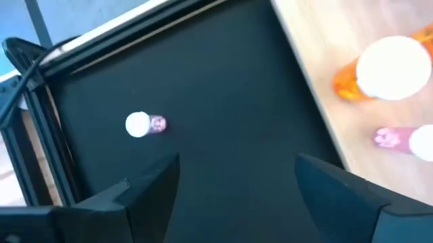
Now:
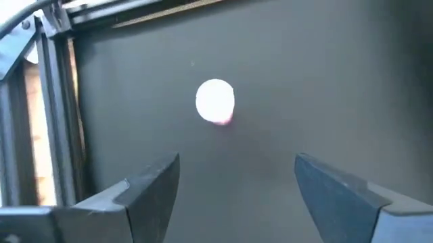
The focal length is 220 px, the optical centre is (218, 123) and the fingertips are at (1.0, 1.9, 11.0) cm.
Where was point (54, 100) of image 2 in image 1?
[44, 132]
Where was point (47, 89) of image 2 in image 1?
[38, 126]
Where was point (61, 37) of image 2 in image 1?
[40, 88]
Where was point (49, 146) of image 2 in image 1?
[48, 165]
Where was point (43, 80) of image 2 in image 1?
[34, 120]
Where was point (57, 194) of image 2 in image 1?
[61, 196]
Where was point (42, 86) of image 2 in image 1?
[35, 124]
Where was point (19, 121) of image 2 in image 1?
[25, 150]
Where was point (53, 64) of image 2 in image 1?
[38, 108]
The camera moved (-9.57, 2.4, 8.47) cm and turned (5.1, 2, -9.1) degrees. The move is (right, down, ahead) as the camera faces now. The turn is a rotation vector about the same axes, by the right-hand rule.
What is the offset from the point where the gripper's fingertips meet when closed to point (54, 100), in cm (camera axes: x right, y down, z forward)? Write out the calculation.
In image 1: (44, 132)
Lens distortion: small
With the camera's turn undone = (44, 132) rotated by (-5.1, -2, 9.1) degrees = (30, 123)
Disparity in x = 30 - 54 = -24 px
Pixels from centre = 30 - 218 = -188 px
Depth = (focal length × move right - pixels from centre × move ahead) / disparity = (220 × (-9.57) - (-188) × 8.47) / (-24) = (-2105.4 - (-1592.36)) / (-24) = -513.04 / (-24) = 21.4 cm
Right of the camera ≈ -16.2 cm
Down from the camera ≈ -2.4 cm
From the fingertips = (right, down, depth) - fingertips = (-16.2, -2.4, 21.4) - (1.0, 1.9, 11.0) = (-17.2, -4.3, 10.4) cm
If I closed now, would that point be between the fingertips? no
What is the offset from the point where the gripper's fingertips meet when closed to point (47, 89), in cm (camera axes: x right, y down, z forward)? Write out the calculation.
In image 1: (38, 126)
Lens distortion: small
With the camera's turn undone = (38, 126) rotated by (-5.1, -2, 9.1) degrees = (25, 116)
Disparity in y = 116 - 89 = 27 px
Pixels from centre = 116 - 123 = -7 px
Depth = (focal length × move down - pixels from centre × move ahead) / disparity = (220 × 2.4 - (-7) × 8.47) / 27 = (528 - (-59.29)) / 27 = 587.29 / 27 = 21.8 cm
Right of the camera ≈ -17.2 cm
Down from the camera ≈ -3.5 cm
From the fingertips = (right, down, depth) - fingertips = (-17.2, -3.5, 21.8) - (1.0, 1.9, 11.0) = (-18.2, -5.4, 10.8) cm
If I closed now, would that point be between the fingertips? no
